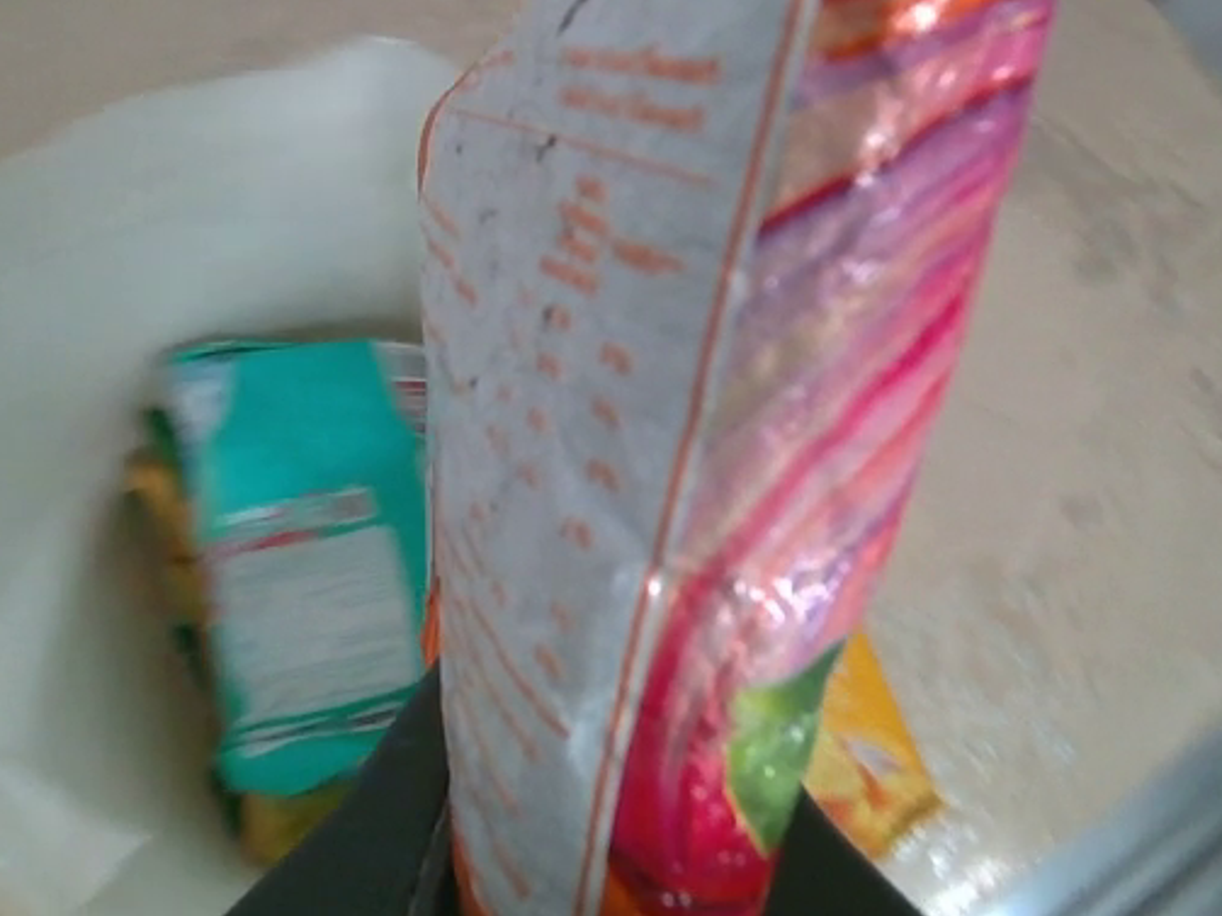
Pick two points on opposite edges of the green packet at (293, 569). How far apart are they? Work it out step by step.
Actual size ≈ 15.4 cm
Opposite edges: (287, 344), (300, 793)
Size in the image = √((300 − 287)² + (793 − 344)²) = 449 px
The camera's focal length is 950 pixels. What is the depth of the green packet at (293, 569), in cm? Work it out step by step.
Depth = focal length × actual size ÷ size in the image = 950 × 15.4 ÷ 449 = 32.6 cm
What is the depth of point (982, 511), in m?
0.513
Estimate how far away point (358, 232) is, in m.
0.331
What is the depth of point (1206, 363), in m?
0.575
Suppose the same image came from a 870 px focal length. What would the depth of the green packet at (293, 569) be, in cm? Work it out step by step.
Depth = focal length × actual size ÷ size in the image = 870 × 15.4 ÷ 449 = 29.8 cm
